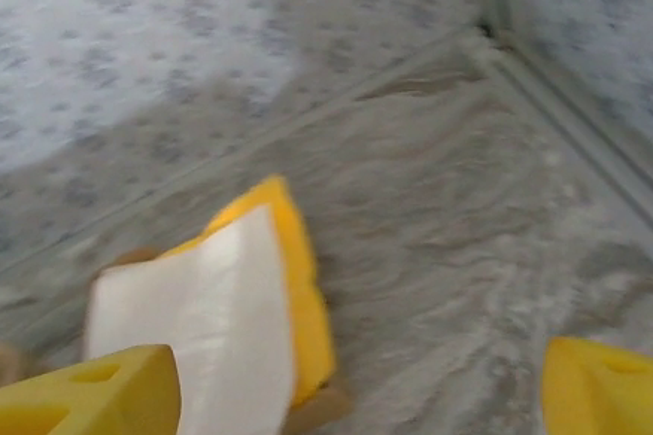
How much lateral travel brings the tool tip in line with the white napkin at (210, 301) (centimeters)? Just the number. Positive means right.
-12.5
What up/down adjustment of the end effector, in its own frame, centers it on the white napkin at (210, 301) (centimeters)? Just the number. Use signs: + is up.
-26.7
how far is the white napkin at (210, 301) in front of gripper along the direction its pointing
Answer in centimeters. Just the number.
33.7
